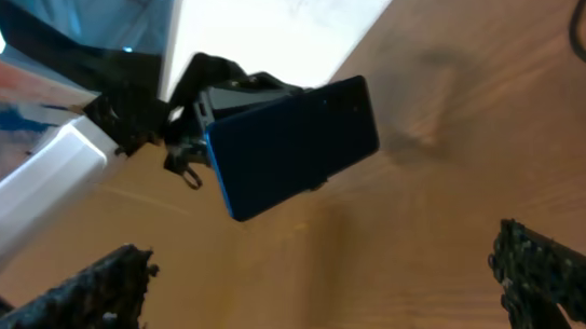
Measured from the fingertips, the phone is 17.6 cm away.
